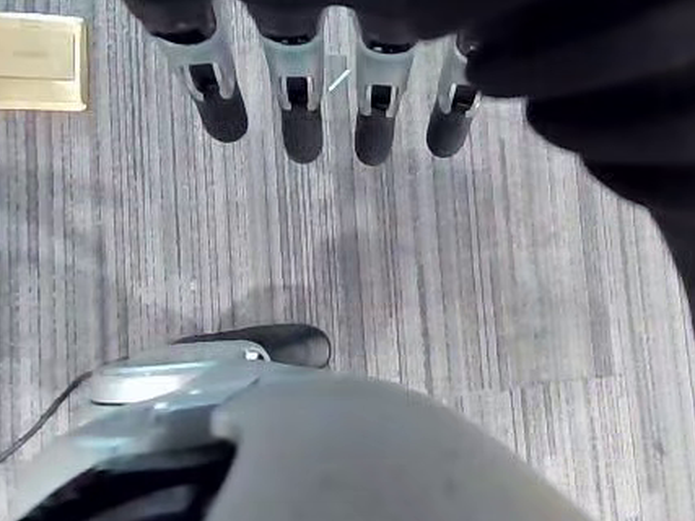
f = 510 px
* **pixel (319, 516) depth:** 11.5 cm
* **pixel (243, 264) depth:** 57.2 cm
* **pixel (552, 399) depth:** 62.8 cm
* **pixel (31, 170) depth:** 54.2 cm
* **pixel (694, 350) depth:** 67.3 cm
